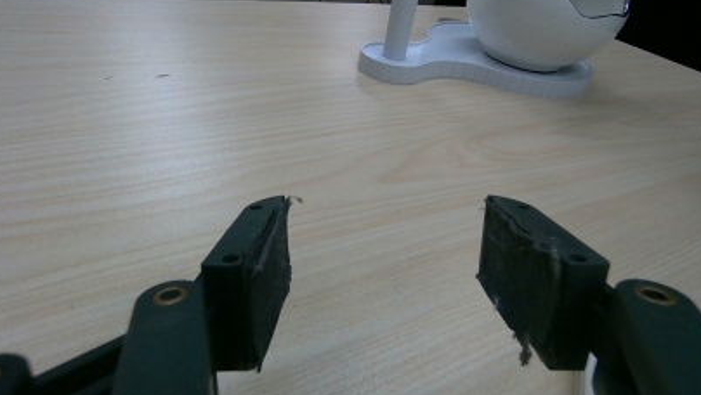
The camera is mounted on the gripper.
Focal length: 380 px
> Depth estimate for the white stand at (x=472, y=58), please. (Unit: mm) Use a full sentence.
Relative to the camera, the white stand at (x=472, y=58) sits at a depth of 343mm.
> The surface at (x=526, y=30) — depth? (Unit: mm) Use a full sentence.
Looking through the camera, the surface at (x=526, y=30) is about 302mm away.
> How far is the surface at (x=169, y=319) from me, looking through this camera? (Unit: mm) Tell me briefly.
Measured from the camera, the surface at (x=169, y=319) is 61mm away.
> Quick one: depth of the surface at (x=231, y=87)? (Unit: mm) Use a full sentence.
The estimated depth of the surface at (x=231, y=87) from the camera is 266mm.
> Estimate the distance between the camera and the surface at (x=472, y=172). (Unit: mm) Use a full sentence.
The distance between the lens and the surface at (x=472, y=172) is 224mm.
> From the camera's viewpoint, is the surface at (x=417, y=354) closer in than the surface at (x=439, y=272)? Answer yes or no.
yes
